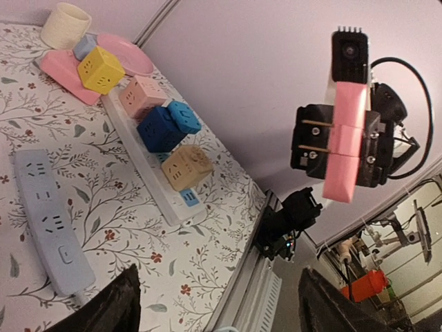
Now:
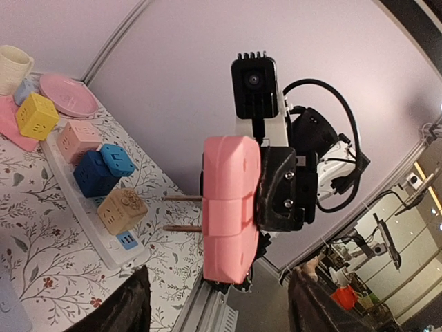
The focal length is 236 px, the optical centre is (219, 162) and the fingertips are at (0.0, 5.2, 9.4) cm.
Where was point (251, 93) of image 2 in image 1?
[347, 62]
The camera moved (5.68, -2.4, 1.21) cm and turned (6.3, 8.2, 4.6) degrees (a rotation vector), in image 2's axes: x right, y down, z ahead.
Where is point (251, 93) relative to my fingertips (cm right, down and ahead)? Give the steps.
Match in image 1: (347, 62)
Lens distortion: too large to triangulate
Estimated depth ≈ 17.8 cm
Right of the camera ≈ 2.5 cm
Down from the camera ≈ -5.4 cm
From the fingertips = (right, down, depth) - fingertips = (2.5, -5.4, 17.8) - (0.0, 5.2, 9.4) = (2.5, -10.6, 8.4) cm
Is that point where the fingertips would close? no
